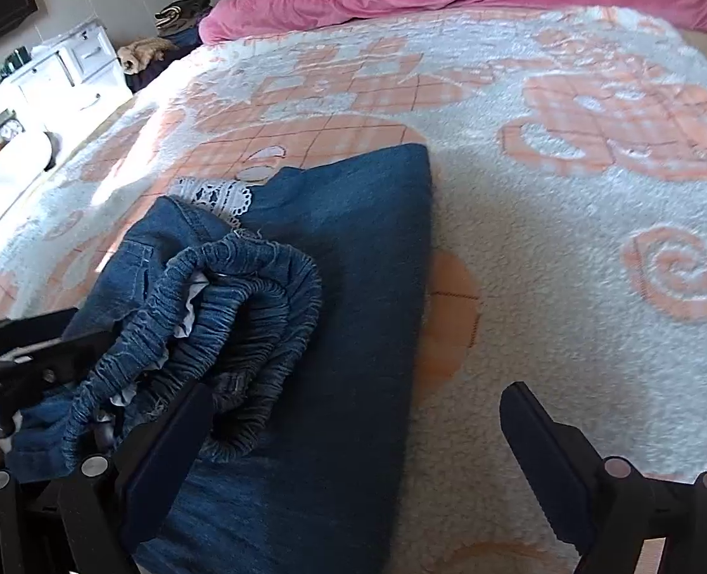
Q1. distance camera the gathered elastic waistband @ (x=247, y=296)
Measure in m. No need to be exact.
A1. That's 0.14 m.

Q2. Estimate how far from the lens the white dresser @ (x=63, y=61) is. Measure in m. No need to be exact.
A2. 1.06 m, roughly.

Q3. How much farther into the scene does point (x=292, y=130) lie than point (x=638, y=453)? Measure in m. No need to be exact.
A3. That's about 0.24 m.

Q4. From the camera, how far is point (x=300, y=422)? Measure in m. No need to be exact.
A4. 0.14 m, roughly.

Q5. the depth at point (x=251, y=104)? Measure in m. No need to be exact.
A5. Maybe 0.42 m.

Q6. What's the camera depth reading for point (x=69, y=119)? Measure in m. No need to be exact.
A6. It's 1.16 m away.

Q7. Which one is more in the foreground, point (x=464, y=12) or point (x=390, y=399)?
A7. Point (x=390, y=399), I think.

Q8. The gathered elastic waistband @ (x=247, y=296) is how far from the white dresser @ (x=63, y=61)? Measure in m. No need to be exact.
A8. I get 1.75 m.

